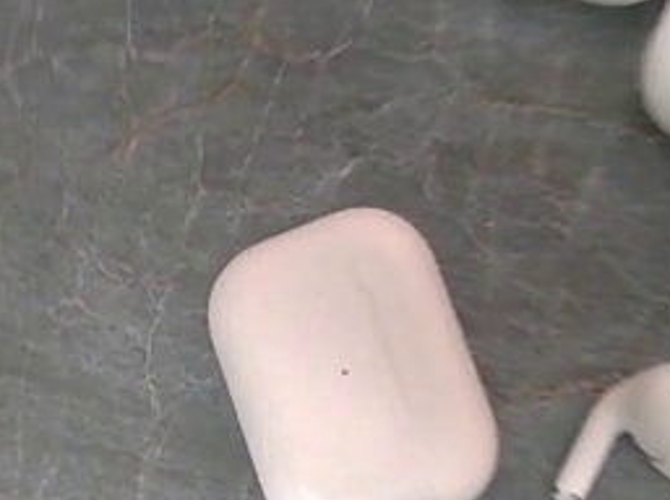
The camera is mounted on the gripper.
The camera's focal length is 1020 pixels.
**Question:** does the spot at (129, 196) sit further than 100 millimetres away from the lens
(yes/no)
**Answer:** Yes.

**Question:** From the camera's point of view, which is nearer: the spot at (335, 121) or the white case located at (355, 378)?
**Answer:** The white case located at (355, 378).

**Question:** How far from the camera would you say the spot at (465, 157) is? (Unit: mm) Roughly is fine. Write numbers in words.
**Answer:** Two hundred nine millimetres.

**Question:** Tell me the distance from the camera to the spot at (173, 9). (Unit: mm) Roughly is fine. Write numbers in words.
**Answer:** Two hundred twenty-one millimetres.

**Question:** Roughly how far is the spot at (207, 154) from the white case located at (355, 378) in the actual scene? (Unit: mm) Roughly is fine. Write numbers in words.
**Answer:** Sixty-one millimetres.

